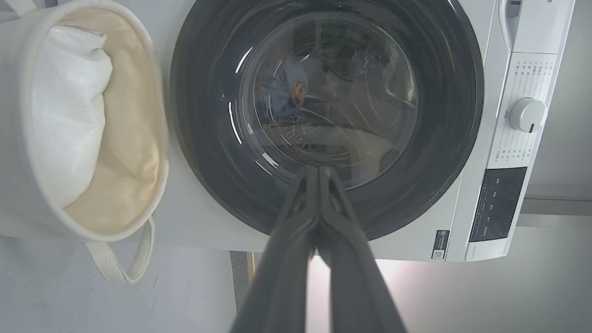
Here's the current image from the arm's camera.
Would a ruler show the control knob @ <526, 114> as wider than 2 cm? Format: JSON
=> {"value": true}
